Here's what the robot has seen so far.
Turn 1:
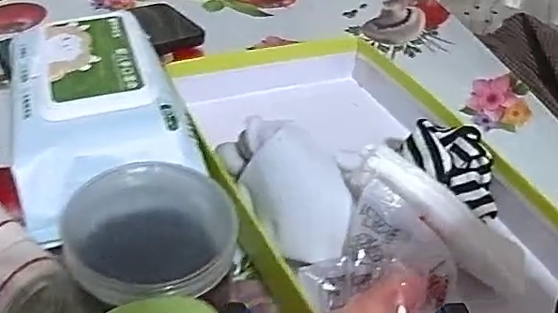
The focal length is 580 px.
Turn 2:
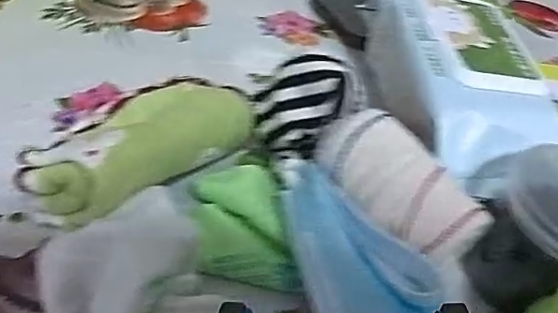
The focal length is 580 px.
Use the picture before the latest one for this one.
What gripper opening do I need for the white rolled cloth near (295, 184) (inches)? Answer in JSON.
{"answer_in": 1.8}
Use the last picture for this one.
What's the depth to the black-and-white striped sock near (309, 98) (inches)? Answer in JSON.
{"answer_in": 9.9}
